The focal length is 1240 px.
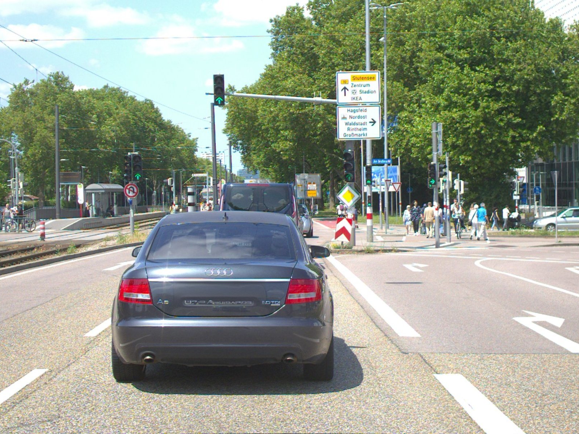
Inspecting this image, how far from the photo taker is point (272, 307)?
9.27m

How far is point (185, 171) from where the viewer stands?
2897 inches

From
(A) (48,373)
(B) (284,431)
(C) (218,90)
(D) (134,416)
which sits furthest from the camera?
(C) (218,90)

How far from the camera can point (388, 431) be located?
8189 mm

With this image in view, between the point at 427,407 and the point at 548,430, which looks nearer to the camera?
the point at 548,430

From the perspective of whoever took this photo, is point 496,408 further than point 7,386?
No

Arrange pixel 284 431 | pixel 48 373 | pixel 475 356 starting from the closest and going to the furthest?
pixel 284 431
pixel 48 373
pixel 475 356

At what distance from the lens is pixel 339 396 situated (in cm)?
954

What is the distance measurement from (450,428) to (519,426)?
501mm

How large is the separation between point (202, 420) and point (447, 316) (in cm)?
831

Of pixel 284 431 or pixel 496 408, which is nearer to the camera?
pixel 284 431

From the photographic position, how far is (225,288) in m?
9.26

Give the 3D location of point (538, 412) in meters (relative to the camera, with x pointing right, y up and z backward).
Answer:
(1.82, -1.42, -9.06)

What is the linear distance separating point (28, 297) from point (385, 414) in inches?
453

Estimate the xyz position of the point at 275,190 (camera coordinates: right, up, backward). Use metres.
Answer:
(-0.33, 0.64, -29.90)

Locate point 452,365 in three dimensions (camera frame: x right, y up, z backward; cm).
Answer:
(152, -138, -1158)

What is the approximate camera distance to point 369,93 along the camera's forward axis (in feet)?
145

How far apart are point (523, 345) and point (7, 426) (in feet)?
21.6

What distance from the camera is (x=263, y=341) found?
30.3ft

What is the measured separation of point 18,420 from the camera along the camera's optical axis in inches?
336

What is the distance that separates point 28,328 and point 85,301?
13.2 ft

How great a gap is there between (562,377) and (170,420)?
3.88 m

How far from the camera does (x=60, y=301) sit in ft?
61.5
